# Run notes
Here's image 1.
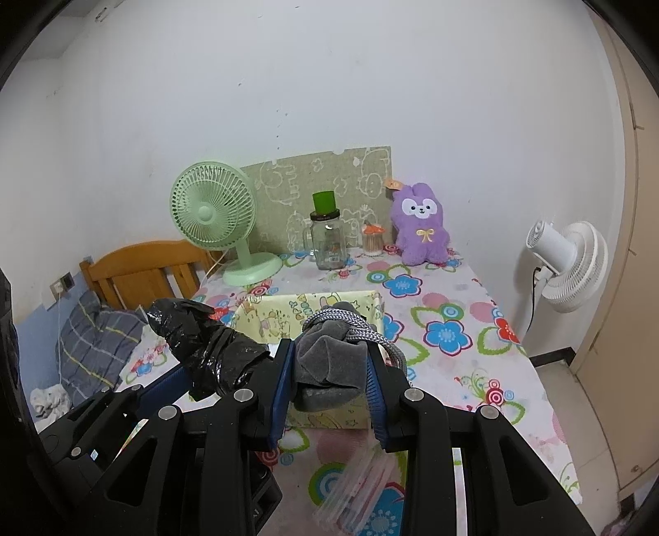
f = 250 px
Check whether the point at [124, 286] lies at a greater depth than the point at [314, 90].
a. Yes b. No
a.
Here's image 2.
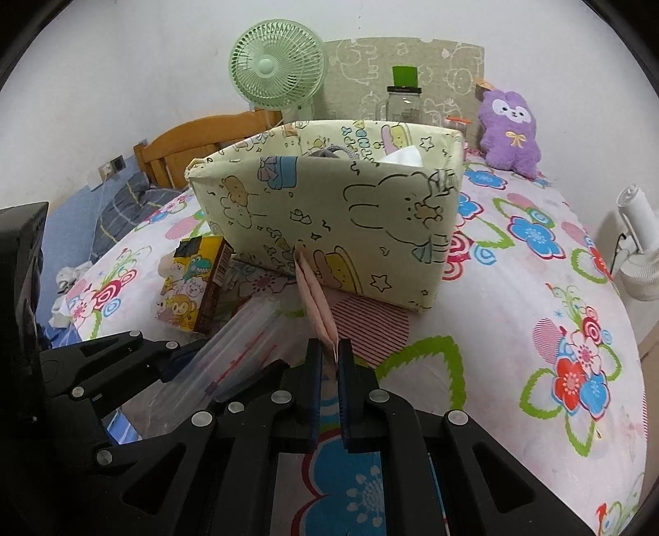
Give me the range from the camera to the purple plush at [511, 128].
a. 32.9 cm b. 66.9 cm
a.
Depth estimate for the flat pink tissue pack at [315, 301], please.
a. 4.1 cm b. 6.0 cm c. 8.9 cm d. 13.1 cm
d.
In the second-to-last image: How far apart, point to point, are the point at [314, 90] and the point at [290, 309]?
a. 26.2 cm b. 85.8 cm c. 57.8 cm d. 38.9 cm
c.
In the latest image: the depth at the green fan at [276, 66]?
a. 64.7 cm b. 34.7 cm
b.
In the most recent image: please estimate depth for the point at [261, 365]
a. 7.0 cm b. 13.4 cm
b.
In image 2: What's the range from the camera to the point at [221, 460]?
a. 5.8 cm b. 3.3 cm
a.
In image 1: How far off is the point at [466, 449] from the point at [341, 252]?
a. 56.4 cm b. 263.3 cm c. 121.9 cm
a.
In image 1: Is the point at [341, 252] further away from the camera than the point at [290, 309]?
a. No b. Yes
b.
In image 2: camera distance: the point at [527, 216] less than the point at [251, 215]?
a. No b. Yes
a.
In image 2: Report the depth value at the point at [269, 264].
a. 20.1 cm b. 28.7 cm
a.
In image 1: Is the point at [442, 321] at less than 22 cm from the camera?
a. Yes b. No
b.
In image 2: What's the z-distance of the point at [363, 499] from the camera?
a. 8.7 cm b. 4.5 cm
a.
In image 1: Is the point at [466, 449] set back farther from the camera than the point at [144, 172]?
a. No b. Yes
a.
